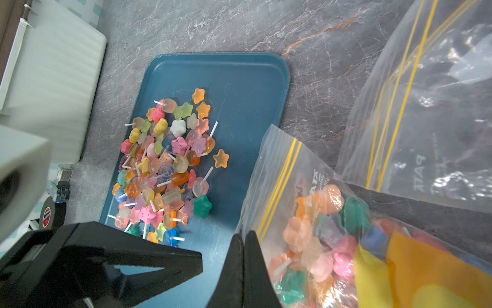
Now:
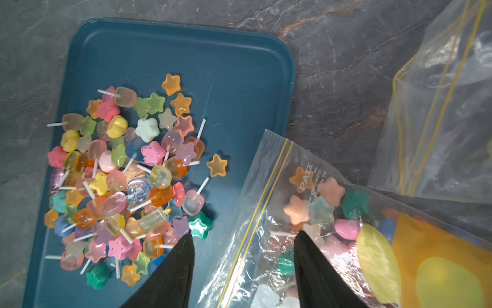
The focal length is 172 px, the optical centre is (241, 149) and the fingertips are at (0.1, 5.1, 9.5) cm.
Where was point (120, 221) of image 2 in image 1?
[151, 194]
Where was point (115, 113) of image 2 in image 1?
[161, 117]
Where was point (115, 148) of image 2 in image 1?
[157, 141]
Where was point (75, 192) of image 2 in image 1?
[130, 171]
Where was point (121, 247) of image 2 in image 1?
[147, 213]
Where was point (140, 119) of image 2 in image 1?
[174, 121]
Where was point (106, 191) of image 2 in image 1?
[147, 172]
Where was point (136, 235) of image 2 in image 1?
[160, 208]
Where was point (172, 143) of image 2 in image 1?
[192, 139]
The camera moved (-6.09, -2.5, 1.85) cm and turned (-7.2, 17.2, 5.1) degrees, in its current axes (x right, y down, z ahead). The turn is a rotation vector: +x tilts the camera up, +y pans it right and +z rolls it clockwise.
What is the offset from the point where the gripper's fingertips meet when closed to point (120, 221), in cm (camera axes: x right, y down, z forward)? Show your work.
In image 1: (151, 194)
Lens distortion: small
Without the rotation = (151, 194) rotated by (7.2, -17.2, -5.1) degrees = (80, 191)
Shift in x = 80 - 120 = -40 px
Pixels from centre = 80 - 241 = -161 px
Depth = (focal length · move right - pixels from centre · move ahead) / shift = (172 · (-6.09) - (-161) · 1.85) / (-40) = (-1047.48 - (-297.85)) / (-40) = -749.63 / (-40) = 18.7 cm
Right of the camera ≈ -13.2 cm
Down from the camera ≈ 7.4 cm
From the fingertips = (right, down, depth) - fingertips = (-13.2, 7.4, 18.7) - (0.1, 5.1, 9.5) = (-13.3, 2.3, 9.2) cm
Would the fingertips close on that exact spot? no
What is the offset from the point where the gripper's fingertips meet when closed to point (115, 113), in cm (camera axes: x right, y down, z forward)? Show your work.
In image 1: (161, 117)
Lens distortion: small
Without the rotation = (161, 117) rotated by (7.2, -17.2, -5.1) degrees = (76, 96)
Shift in x = 76 - 115 = -39 px
Pixels from centre = 76 - 241 = -165 px
Depth = (focal length · move right - pixels from centre · move ahead) / shift = (172 · (-6.09) - (-165) · 1.85) / (-39) = (-1047.48 - (-305.25)) / (-39) = -742.23 / (-39) = 19.0 cm
Right of the camera ≈ -13.9 cm
Down from the camera ≈ -3.6 cm
From the fingertips = (right, down, depth) - fingertips = (-13.9, -3.6, 19.0) - (0.1, 5.1, 9.5) = (-14.0, -8.7, 9.5) cm
Would the fingertips close on that exact spot? no
